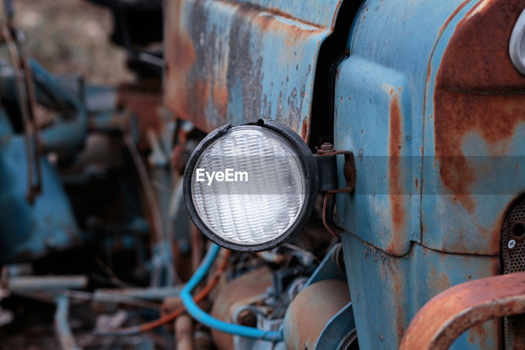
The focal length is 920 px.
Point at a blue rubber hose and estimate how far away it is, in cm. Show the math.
Location: (213, 320)
Edge pixels: (191, 276), (267, 340)
Span in pixels = √((267 − 191)² + (340 − 276)²) = 99 px
Real span ≈ 12.5 cm
Distance from the camera = focal length × real span / span in pixels = 920 × 12.5 / 99 = 116.2 cm
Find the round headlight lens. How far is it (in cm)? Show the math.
Location: (249, 187)
Edge pixels: (230, 248), (266, 127)
Span in pixels = √((266 − 230)² + (248 − 127)²) = 126 px
Real span ≈ 11.3 cm
Distance from the camera = focal length × real span / span in pixels = 920 × 11.3 / 126 = 82.5 cm
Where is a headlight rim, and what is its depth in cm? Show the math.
Location: (307, 188)
Edge pixels: (186, 206), (316, 168)
Span in pixels = √((316 − 186)² + (206 − 168)²) = 135 px
Real span ≈ 12.1 cm
Distance from the camera = focal length × real span / span in pixels = 920 × 12.1 / 135 = 82.5 cm
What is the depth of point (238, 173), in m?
0.823
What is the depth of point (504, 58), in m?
0.751
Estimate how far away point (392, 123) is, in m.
0.795
